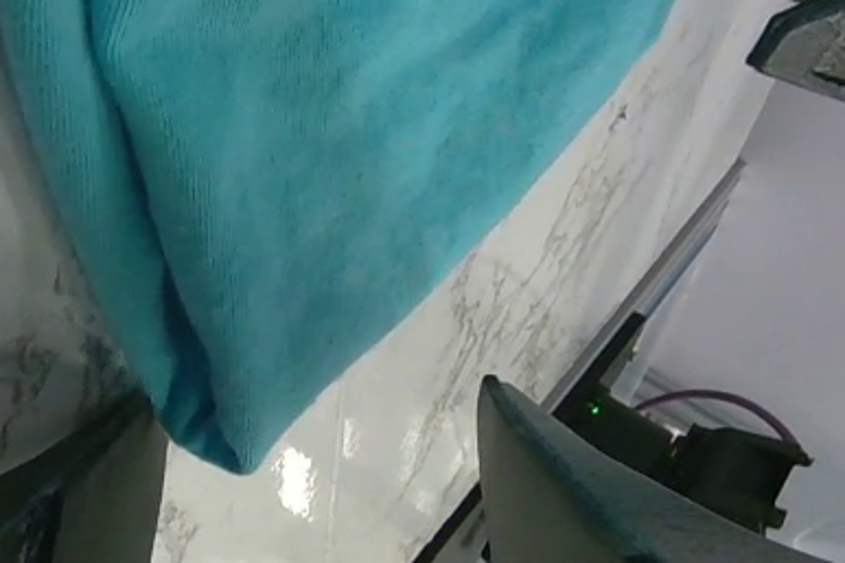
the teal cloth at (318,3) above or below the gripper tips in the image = above
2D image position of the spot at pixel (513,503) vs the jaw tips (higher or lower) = lower
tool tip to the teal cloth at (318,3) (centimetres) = 6.8
